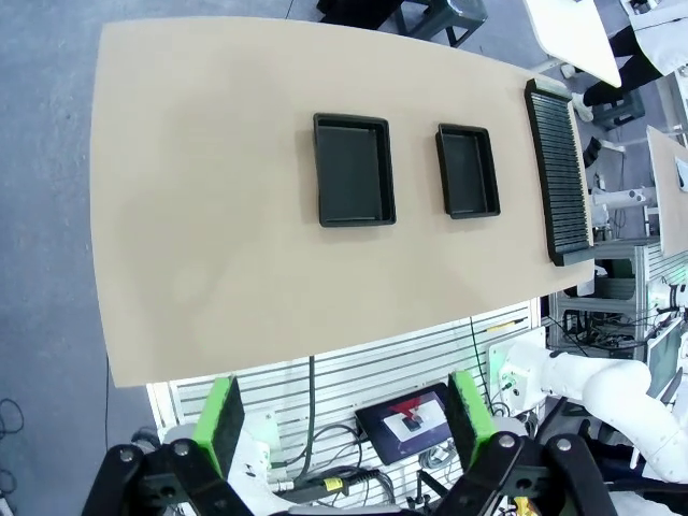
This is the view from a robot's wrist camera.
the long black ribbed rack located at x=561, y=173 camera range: 35 inches
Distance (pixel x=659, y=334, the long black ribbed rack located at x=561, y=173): 54 inches
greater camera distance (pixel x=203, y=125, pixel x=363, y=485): Pixel x=363, y=485
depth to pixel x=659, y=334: 59 inches
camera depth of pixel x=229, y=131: 22 inches
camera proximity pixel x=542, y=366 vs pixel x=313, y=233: Pixel x=313, y=233
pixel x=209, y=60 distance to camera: 22 inches
